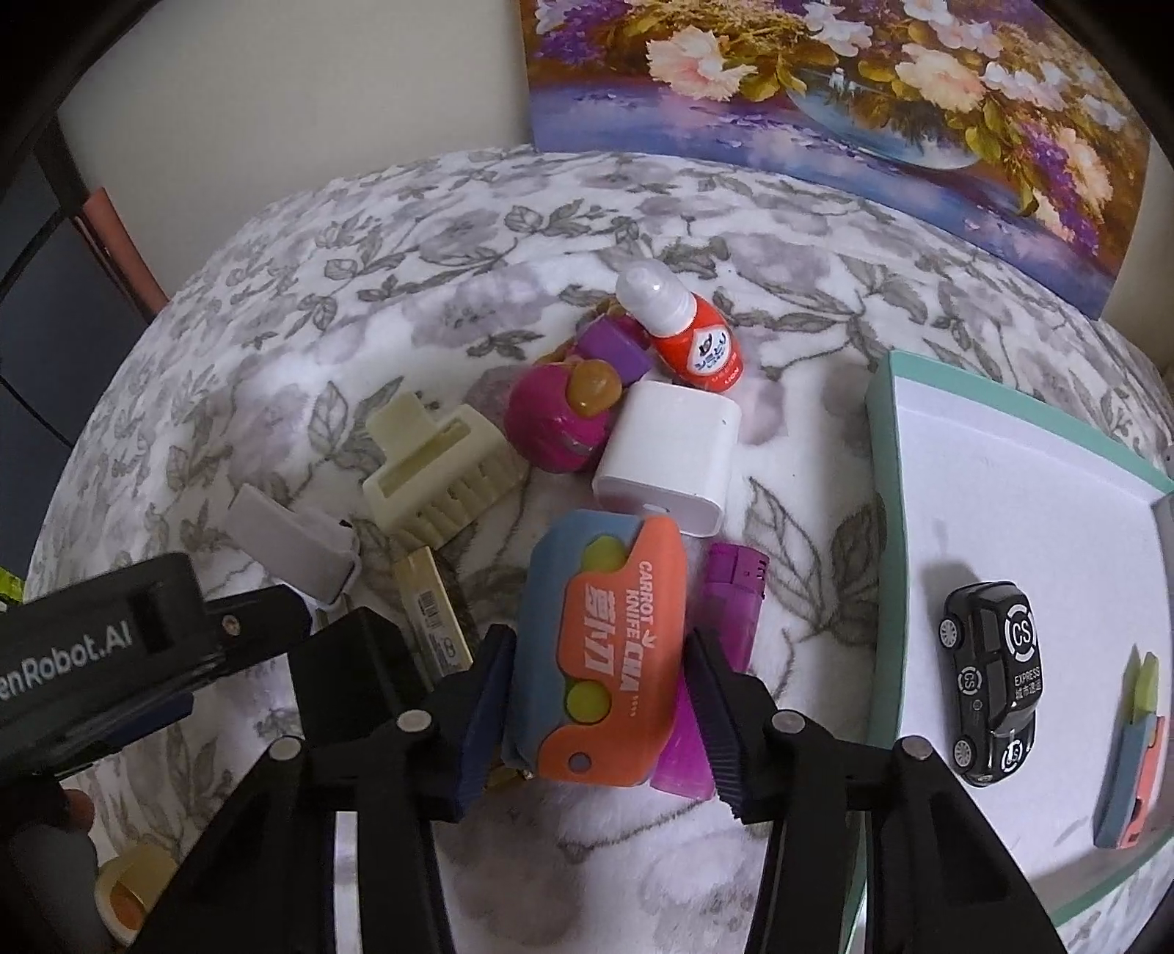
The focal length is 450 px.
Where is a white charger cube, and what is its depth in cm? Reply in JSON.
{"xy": [668, 456], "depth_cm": 13.7}
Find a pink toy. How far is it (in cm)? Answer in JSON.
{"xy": [558, 419], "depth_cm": 14.0}
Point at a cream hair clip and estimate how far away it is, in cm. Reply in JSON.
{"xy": [434, 470], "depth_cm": 13.9}
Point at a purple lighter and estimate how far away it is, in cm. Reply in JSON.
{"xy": [735, 614], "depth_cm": 13.1}
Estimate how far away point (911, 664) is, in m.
0.121
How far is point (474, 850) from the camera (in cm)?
11.3
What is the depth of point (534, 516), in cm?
16.1
